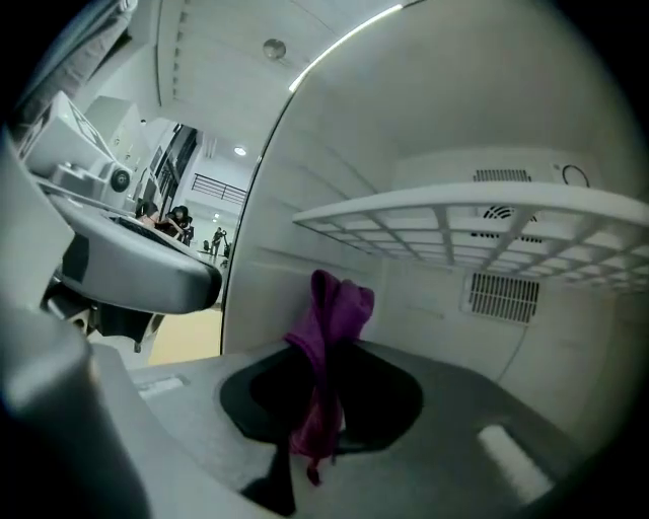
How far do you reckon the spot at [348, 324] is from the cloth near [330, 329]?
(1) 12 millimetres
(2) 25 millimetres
(1)
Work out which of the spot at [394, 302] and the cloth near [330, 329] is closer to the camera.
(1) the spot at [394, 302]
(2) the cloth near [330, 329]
(2)
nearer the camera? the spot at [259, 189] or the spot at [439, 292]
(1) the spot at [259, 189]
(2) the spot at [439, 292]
(1)
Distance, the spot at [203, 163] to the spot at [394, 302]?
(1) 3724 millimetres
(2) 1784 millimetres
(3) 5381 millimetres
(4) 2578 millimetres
(3)
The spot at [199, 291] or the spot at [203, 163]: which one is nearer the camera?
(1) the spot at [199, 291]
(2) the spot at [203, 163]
(1)
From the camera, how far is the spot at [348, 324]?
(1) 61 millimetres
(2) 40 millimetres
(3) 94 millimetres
(3)
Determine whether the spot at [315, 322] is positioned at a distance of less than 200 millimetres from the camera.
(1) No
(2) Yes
(2)
